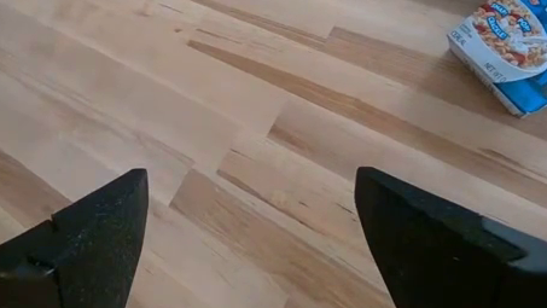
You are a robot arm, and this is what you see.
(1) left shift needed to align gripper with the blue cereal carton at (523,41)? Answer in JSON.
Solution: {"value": false}
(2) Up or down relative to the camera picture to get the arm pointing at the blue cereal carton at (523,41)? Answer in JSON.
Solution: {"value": "up"}
